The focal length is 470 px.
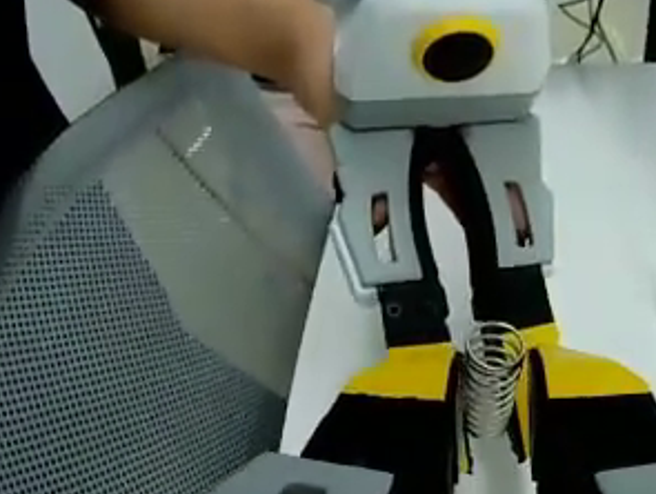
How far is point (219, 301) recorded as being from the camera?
29.0cm

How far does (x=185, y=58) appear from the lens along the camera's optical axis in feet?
0.995

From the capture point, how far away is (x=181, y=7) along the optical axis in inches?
9.38

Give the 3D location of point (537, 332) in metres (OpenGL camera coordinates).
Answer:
(0.070, -0.032, -0.152)

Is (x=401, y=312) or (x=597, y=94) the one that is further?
(x=597, y=94)

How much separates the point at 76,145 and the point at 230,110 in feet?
0.438

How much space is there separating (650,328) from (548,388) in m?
0.219

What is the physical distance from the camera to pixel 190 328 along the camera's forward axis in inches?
10.51

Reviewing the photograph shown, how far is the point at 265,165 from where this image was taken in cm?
35.7

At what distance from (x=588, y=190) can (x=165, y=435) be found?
36.4 centimetres

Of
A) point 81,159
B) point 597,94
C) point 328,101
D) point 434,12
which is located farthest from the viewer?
point 597,94

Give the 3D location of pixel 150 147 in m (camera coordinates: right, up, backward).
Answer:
(-0.113, 0.053, -0.274)

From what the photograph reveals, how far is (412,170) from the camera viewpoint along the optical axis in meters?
0.171

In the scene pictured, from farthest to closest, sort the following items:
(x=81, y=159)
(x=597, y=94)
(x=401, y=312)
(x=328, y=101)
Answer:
(x=597, y=94), (x=81, y=159), (x=328, y=101), (x=401, y=312)

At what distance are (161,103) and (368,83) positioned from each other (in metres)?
0.190

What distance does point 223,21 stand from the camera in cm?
23.2

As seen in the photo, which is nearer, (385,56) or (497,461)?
(385,56)

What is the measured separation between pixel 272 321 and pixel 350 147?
0.181m

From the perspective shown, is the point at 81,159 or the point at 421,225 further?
the point at 81,159

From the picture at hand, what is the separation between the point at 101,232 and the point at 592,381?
0.236m

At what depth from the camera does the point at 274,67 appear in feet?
0.751

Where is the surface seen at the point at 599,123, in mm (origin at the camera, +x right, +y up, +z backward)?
(283, 125, -423)

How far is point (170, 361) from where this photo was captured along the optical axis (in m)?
0.248
